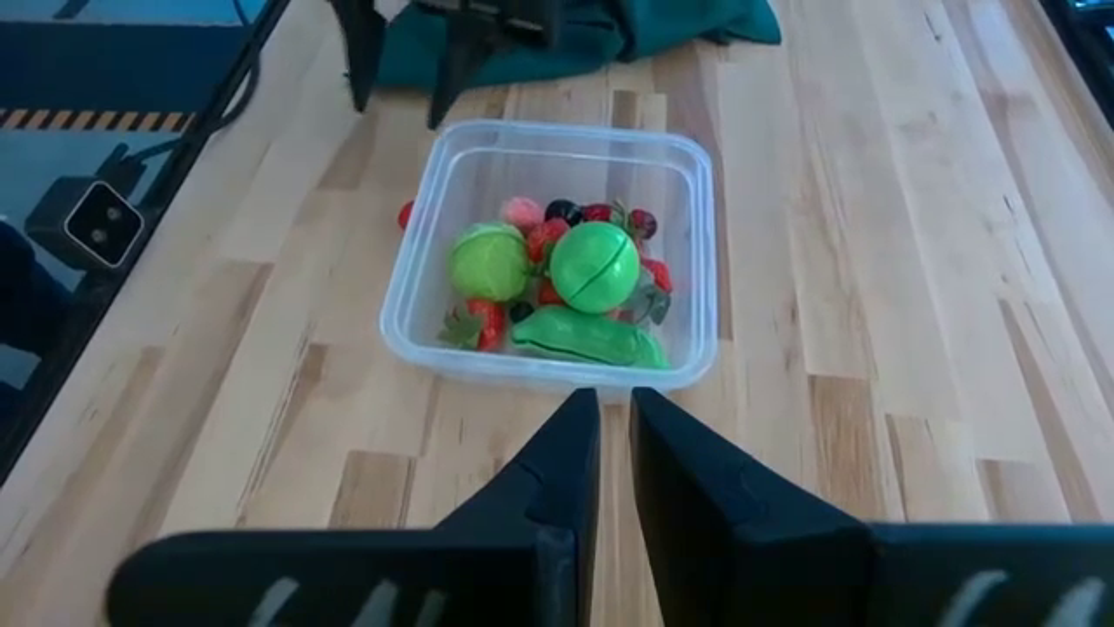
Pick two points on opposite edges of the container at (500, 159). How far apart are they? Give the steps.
Physical span ≈ 18.0 cm
Edges: (401, 246), (715, 269)
Span in the image = √((715 − 401)² + (269 − 246)²) = 315 px
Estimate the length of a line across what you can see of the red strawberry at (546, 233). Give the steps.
Physical span ≈ 3.0 cm
Edges: (530, 254), (559, 218)
Span in the image = √((559 − 530)² + (254 − 218)²) = 46 px
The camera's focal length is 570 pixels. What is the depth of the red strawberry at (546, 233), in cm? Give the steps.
Depth = focal length × physical span / span in the image = 570 × 3.0 / 46 = 37.2 cm
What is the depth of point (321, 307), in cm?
36.4
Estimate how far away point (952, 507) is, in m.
0.304
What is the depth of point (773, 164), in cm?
43.0
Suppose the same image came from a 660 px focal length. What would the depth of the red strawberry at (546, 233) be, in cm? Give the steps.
Depth = focal length × physical span / span in the image = 660 × 3.0 / 46 = 43.0 cm
